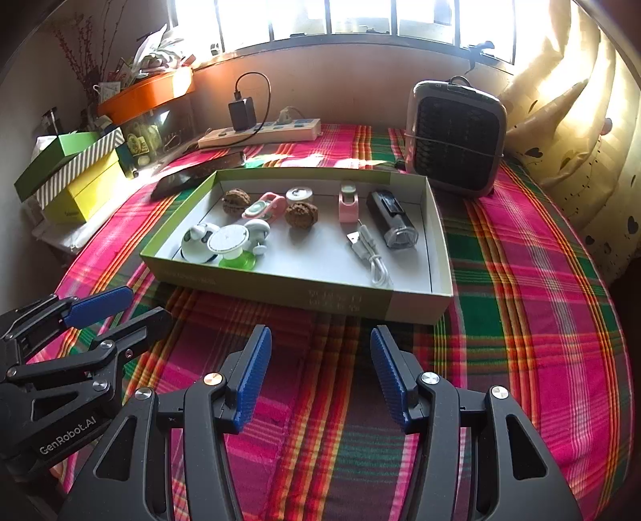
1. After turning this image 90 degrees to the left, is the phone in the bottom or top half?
bottom
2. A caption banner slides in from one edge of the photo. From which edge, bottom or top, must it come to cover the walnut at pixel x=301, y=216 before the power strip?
bottom
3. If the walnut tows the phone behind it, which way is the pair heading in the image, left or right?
right
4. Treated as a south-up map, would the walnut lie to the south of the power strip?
no
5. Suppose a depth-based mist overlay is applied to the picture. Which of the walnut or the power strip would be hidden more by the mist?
the power strip
